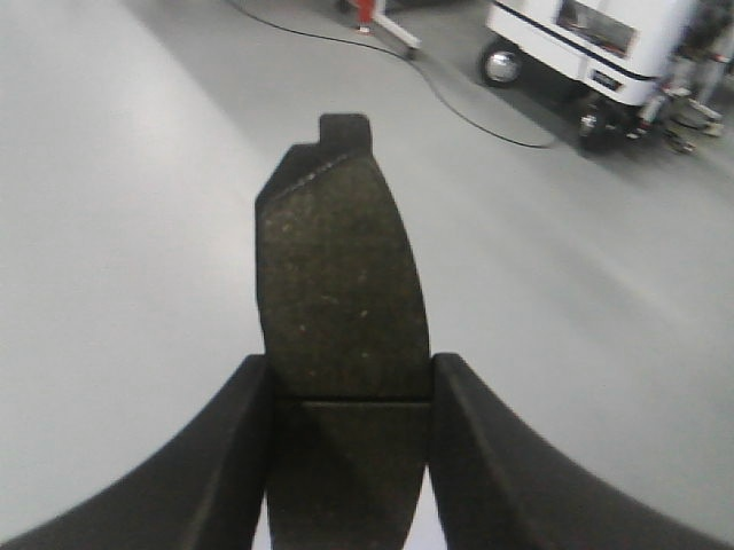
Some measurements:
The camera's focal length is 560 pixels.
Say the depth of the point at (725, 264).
about 1772 mm
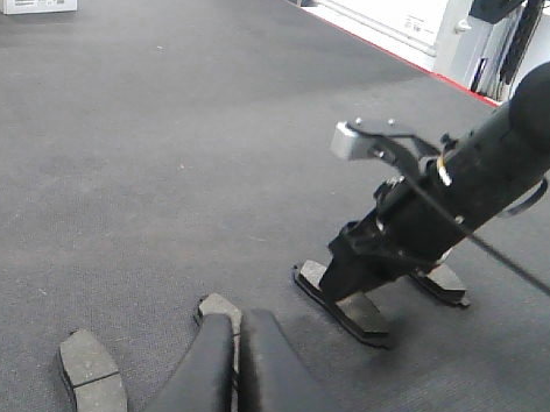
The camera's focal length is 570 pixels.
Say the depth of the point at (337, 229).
about 614 mm
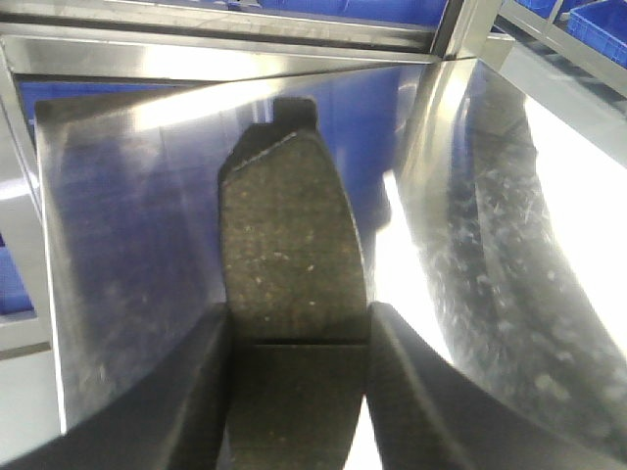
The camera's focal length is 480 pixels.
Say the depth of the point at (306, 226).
about 110 mm
